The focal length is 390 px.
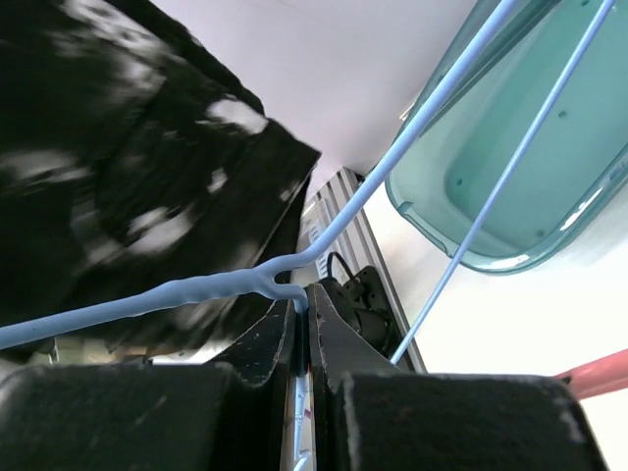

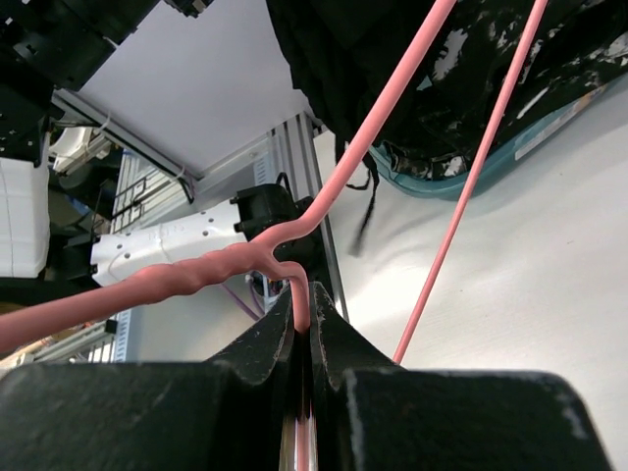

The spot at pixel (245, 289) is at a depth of 0.637 m.
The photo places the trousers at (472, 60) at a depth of 0.470 m.
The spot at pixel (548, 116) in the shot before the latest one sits 0.432 m from the camera.
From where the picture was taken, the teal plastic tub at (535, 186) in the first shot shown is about 0.424 m away.
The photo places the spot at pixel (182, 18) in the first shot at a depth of 0.446 m.
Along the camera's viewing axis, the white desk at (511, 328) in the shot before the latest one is 0.408 m out.
